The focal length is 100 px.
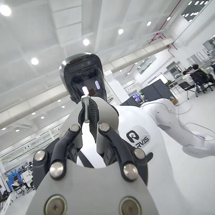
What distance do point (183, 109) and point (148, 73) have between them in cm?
354.9

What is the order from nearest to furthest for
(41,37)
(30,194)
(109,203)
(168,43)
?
1. (109,203)
2. (41,37)
3. (30,194)
4. (168,43)

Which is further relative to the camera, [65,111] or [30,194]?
[65,111]

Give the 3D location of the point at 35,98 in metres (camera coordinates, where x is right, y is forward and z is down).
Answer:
(-3.112, 3.791, -0.346)

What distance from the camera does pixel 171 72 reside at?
544.8 centimetres

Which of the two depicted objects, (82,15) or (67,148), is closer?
(67,148)

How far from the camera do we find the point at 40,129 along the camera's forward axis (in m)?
5.332

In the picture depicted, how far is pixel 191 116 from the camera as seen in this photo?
254.4cm

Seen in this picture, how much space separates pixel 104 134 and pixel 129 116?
270mm

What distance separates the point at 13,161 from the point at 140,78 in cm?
849.3

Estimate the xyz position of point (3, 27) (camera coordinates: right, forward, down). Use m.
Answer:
(-2.375, 1.708, -1.861)

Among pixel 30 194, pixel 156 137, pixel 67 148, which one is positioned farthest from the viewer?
pixel 30 194

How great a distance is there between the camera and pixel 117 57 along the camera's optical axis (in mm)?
5120

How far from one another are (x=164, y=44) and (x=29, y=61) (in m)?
6.631

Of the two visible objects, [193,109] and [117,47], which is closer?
[193,109]

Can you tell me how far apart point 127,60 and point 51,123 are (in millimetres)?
5598

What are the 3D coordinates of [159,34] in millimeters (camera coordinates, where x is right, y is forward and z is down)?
(2951, 5504, -4088)

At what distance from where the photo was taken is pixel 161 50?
5.690m

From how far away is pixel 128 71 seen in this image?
613.0 centimetres

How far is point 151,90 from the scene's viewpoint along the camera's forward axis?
347.3 cm

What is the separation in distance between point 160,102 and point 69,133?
0.413 metres

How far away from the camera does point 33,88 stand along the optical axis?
360.9 centimetres

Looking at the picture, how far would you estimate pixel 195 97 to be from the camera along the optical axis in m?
3.344
